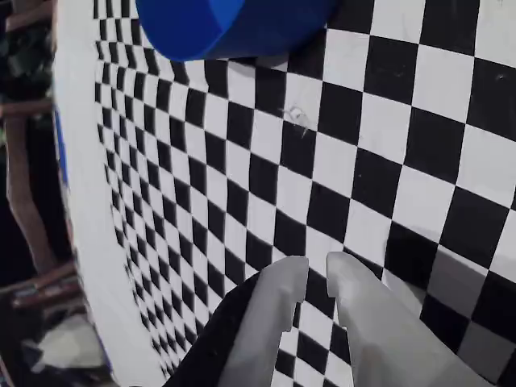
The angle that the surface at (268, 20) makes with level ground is 88°.
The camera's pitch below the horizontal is 35°.
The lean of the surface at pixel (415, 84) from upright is 90°.
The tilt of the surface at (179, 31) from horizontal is 88°.
